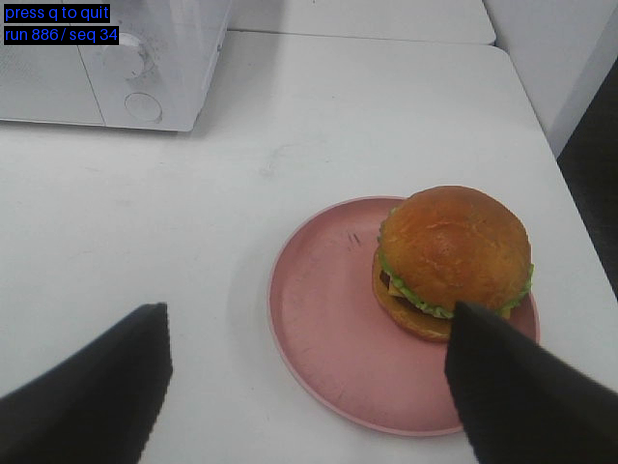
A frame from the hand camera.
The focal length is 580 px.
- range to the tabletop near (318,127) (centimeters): 45.2
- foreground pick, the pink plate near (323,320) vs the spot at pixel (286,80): pink plate near (323,320)
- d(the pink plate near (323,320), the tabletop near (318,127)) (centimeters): 18.7
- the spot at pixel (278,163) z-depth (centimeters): 42.1
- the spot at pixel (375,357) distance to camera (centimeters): 30.7
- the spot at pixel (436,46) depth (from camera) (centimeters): 53.4
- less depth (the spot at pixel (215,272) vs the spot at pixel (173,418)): spot at pixel (173,418)
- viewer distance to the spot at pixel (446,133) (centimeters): 45.5
